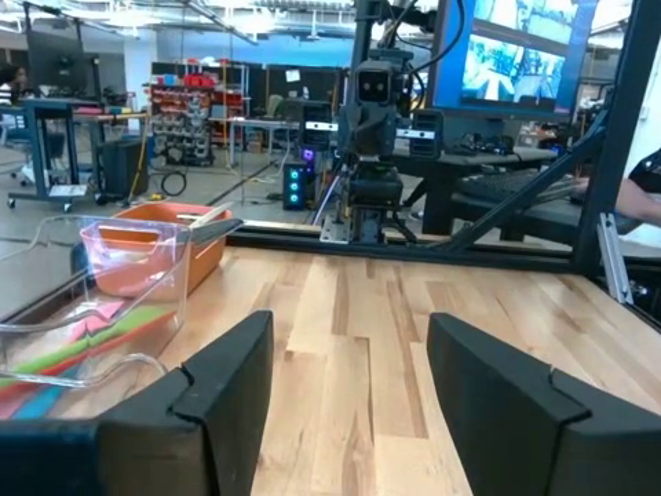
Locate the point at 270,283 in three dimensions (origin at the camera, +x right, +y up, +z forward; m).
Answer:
(-0.062, -0.036, 0.456)

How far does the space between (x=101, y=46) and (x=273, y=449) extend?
172.76 inches

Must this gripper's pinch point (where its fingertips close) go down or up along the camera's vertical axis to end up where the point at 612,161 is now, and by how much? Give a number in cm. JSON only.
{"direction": "up", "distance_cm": 14.8}

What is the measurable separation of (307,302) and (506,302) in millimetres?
206

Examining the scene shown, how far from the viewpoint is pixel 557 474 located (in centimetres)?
6.1

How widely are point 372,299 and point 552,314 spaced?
0.590 ft

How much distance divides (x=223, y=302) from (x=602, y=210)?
595 mm

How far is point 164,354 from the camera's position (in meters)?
0.34

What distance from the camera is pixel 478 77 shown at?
3.443 ft

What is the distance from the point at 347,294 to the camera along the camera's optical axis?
44.8cm

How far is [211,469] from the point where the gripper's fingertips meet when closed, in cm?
5.5

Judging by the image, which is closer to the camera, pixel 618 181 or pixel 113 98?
pixel 618 181

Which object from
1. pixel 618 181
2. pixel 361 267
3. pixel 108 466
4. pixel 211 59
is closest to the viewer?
pixel 108 466

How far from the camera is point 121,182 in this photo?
324.8cm

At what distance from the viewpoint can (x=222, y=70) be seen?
3875mm

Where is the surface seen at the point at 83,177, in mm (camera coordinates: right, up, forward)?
(-1861, 533, 3265)

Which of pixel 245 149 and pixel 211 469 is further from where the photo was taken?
pixel 245 149

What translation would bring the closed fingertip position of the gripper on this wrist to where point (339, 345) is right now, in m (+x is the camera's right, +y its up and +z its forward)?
(0.001, -0.061, 0.261)

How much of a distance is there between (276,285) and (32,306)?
0.22m

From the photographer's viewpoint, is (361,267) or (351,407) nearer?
(351,407)

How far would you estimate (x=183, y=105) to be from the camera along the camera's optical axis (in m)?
3.87

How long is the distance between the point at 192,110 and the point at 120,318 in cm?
387.7

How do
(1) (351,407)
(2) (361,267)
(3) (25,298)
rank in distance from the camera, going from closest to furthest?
(1) (351,407), (3) (25,298), (2) (361,267)

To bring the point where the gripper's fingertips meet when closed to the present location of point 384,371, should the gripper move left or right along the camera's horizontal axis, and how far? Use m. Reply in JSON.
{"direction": "right", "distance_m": 0.036}

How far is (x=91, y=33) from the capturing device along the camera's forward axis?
3697 mm

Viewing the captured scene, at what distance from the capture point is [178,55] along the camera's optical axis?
12.748 ft

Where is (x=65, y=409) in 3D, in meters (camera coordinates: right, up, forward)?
(-0.174, -0.106, 0.281)
